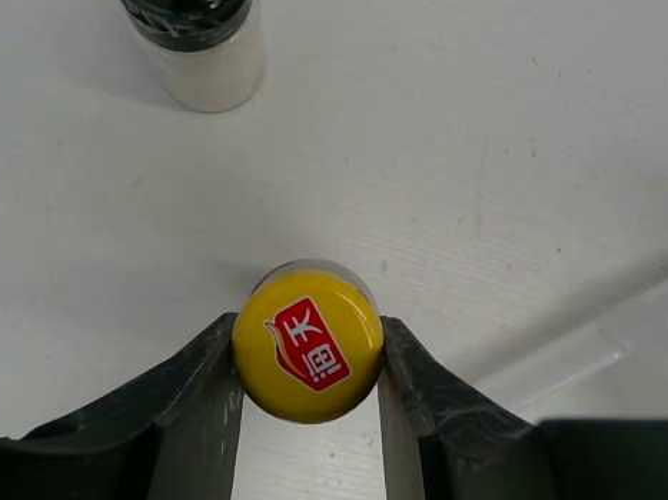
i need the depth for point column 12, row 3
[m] approximately 0.328 m
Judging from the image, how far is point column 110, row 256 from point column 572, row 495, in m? approximately 0.325 m
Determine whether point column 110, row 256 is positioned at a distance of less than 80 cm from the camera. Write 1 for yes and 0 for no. 1
